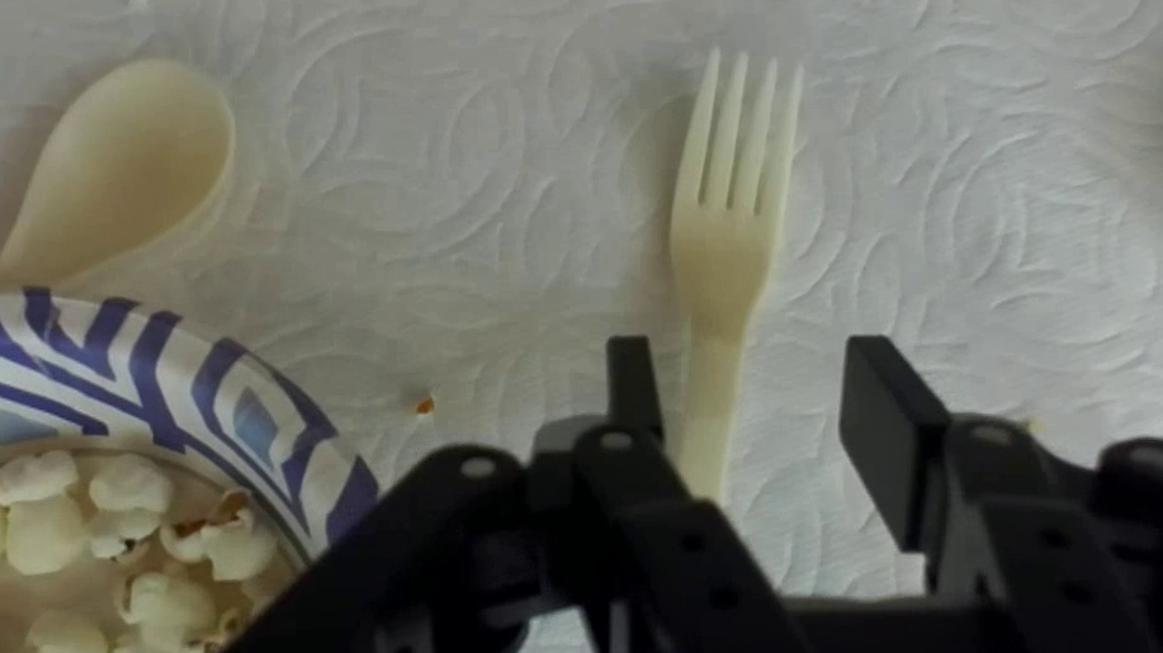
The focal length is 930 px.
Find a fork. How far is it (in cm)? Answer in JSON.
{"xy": [740, 159], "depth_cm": 20.5}
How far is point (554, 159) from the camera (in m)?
0.205
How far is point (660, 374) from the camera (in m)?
0.198
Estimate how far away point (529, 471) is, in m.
0.127
